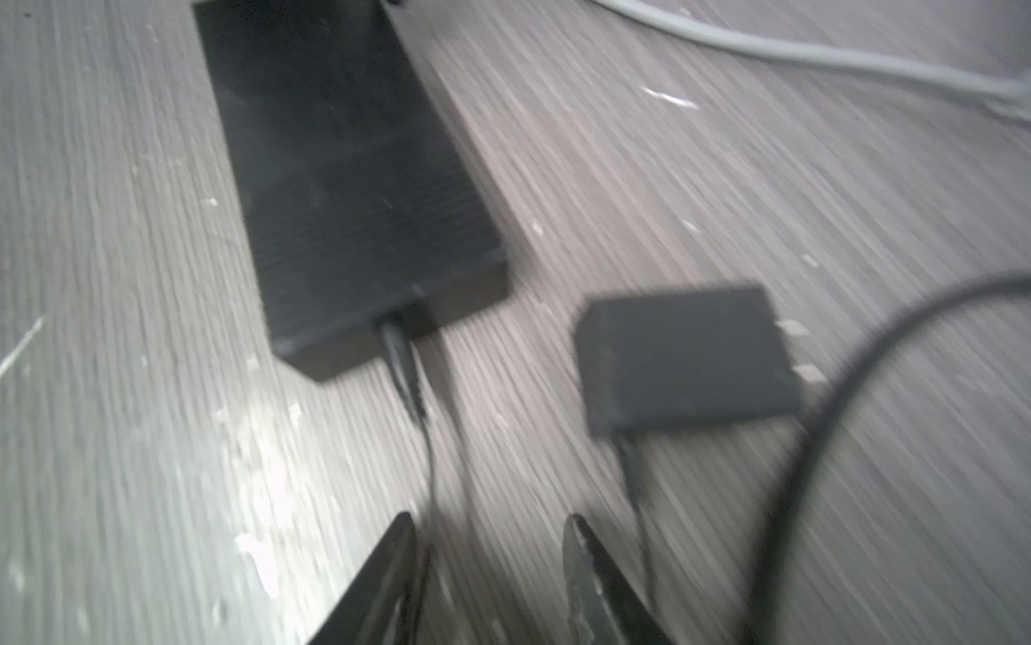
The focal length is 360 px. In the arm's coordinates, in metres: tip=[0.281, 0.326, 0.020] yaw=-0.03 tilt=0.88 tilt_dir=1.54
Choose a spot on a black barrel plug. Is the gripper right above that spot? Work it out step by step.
Black barrel plug: pixel (398, 353)
Going straight down, the gripper lands at: (489, 529)
Offset right in the picture ≈ -0.024 m
Offset up in the picture ≈ 0.041 m
Picture right, in the arm's axes = (cos(yaw), sin(yaw)) = (cos(-0.03), sin(-0.03)) = (1.000, -0.030)
Picture up, in the arm's axes = (-sin(yaw), cos(yaw)) = (0.030, 1.000)
Move = offset right * picture right + offset up * picture up = -0.024 * (1.000, -0.030) + 0.041 * (0.030, 1.000) = (-0.023, 0.042) m
Target = tip + move = (0.281, 0.326) + (-0.023, 0.042) = (0.258, 0.368) m
Distance to move = sqrt((-0.023)^2 + 0.042^2) = 0.048 m
Lined up (within 0.02 m)? 0.048 >= 0.02, so no
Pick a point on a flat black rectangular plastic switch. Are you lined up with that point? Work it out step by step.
Flat black rectangular plastic switch: pixel (345, 167)
Going straight down, the gripper lands at: (489, 529)
Offset right in the picture ≈ -0.043 m
Offset up in the picture ≈ 0.095 m
Picture right, in the arm's axes = (cos(yaw), sin(yaw)) = (cos(-0.03), sin(-0.03)) = (1.000, -0.030)
Picture up, in the arm's axes = (-sin(yaw), cos(yaw)) = (0.030, 1.000)
Move = offset right * picture right + offset up * picture up = -0.043 * (1.000, -0.030) + 0.095 * (0.030, 1.000) = (-0.040, 0.096) m
Target = tip + move = (0.281, 0.326) + (-0.040, 0.096) = (0.241, 0.422) m
Distance to move = sqrt((-0.040)^2 + 0.096^2) = 0.104 m
Lined up (within 0.02 m)? 0.104 >= 0.02, so no
